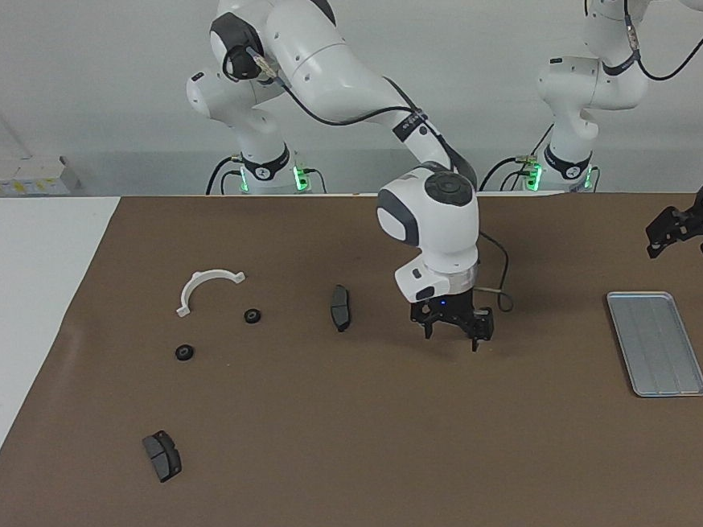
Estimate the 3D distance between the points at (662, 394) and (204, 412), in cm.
85.5
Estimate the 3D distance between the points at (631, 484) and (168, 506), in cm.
77.2
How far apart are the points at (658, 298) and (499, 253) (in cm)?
35.5
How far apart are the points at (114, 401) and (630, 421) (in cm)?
94.9
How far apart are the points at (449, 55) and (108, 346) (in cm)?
129.1
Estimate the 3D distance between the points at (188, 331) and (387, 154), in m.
1.16
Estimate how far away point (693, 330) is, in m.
1.02
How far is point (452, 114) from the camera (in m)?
1.79
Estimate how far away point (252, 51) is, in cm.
77.9
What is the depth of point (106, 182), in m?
1.95
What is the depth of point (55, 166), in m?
1.85
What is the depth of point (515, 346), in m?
1.00
